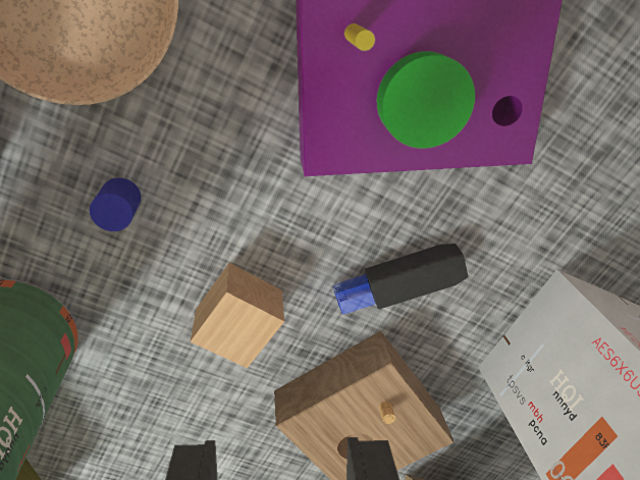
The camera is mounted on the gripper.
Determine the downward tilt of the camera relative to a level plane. approx. 60°
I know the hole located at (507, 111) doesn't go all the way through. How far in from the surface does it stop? approx. 12 mm
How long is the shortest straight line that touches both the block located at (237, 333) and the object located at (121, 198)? approx. 43 mm
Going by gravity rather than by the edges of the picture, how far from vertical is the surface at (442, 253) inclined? approx. 1°
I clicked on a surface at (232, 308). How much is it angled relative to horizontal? approx. 0°
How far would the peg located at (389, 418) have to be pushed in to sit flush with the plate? approx. 7 mm
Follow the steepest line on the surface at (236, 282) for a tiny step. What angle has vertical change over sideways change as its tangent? approx. 90°
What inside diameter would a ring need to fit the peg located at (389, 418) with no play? approx. 6 mm
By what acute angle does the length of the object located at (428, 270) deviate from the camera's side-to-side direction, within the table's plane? approx. 17°
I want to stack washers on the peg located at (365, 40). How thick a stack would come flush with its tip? approx. 19 mm
